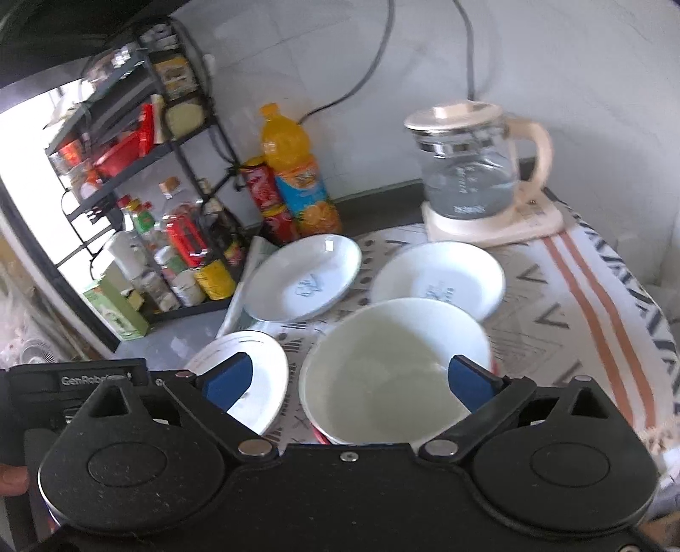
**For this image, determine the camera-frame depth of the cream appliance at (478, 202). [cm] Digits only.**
41.2

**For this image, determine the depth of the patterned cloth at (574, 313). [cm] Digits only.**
31.7

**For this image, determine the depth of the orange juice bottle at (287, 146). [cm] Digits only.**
49.8

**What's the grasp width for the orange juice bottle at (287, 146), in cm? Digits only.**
7.8

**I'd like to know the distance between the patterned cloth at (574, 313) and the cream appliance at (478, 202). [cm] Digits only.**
20.2

